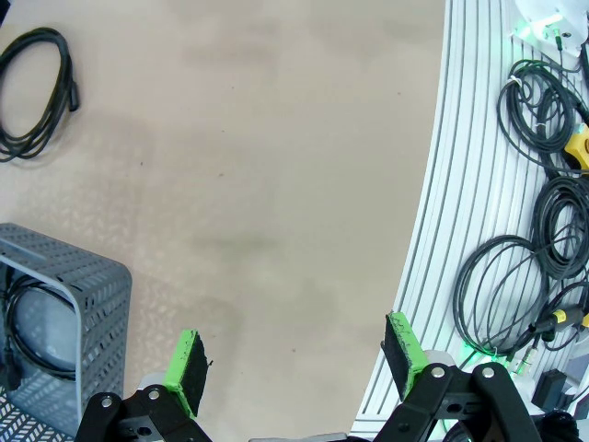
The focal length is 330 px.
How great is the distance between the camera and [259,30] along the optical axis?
307 millimetres

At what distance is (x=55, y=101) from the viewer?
0.902 ft

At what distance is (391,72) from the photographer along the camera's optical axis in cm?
32.3

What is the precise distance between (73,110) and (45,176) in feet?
0.27

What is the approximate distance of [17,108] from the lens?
28.7cm

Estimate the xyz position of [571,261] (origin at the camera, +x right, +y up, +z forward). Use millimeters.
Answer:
(558, -75, 494)

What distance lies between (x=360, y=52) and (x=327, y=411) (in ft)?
1.34

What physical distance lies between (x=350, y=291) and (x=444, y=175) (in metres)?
0.28

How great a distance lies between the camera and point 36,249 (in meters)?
0.25

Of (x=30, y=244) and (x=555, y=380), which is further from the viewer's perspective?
(x=555, y=380)

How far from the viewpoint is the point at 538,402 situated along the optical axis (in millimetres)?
554

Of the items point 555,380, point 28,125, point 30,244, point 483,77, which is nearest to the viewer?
point 30,244

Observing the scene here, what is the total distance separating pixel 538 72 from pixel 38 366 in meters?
0.95

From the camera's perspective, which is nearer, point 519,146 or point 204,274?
point 204,274

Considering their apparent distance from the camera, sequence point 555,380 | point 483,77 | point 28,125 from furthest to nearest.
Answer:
1. point 555,380
2. point 483,77
3. point 28,125

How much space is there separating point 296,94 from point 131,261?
0.794ft

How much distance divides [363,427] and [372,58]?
59.1 centimetres

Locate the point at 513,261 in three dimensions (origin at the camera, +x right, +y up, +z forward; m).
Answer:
(0.401, -0.067, 0.510)

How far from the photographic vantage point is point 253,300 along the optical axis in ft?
1.08

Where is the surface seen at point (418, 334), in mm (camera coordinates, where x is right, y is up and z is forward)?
(212, -186, 513)

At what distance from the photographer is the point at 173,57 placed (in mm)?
302

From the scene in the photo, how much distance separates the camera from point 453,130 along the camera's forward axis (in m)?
0.48

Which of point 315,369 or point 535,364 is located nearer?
point 315,369
